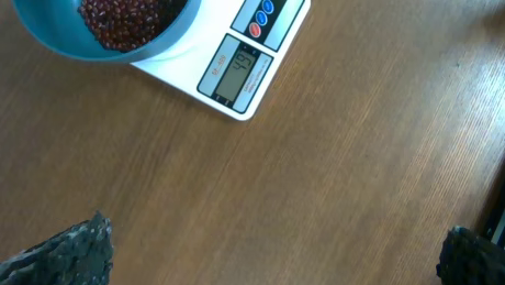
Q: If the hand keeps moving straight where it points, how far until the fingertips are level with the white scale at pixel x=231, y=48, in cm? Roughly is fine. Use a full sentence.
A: In the pointing direction, the distance still to close between the jaws and the white scale at pixel x=231, y=48 is 29 centimeters.
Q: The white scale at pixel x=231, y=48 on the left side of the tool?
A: Yes
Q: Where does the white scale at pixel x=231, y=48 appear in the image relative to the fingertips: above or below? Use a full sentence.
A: In the image, the white scale at pixel x=231, y=48 is above the fingertips.
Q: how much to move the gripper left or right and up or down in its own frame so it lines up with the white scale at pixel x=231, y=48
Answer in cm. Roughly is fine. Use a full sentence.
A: To line the gripper up with the white scale at pixel x=231, y=48 in its own frame, it should move 5 centimeters to the left and 3 centimeters down.
